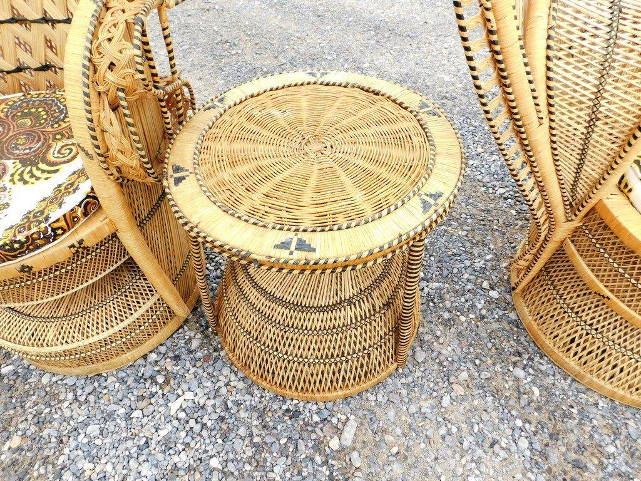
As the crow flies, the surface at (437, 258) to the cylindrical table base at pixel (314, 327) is 0.54 m.
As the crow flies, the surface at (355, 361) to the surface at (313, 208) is 0.43 m.
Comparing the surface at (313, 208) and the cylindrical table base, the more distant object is the cylindrical table base.
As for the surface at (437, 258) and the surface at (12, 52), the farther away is the surface at (437, 258).
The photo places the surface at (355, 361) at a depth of 1.37 m.
